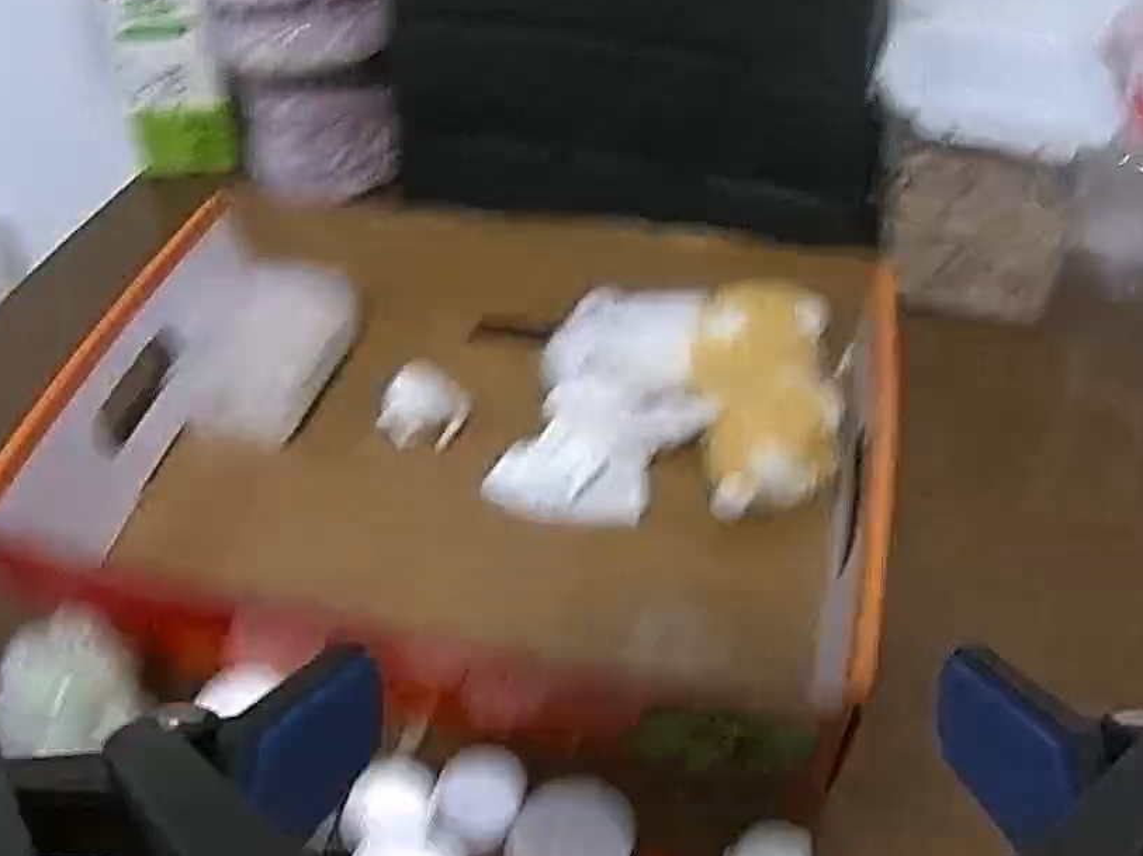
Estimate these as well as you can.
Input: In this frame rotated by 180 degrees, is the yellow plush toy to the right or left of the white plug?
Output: left
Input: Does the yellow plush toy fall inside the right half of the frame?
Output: yes
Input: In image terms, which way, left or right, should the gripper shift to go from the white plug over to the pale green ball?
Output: left
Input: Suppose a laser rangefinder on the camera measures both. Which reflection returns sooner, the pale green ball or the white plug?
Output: the pale green ball
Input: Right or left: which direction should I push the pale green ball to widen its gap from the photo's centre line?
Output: left
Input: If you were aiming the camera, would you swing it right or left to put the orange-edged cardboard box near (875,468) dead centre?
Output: right
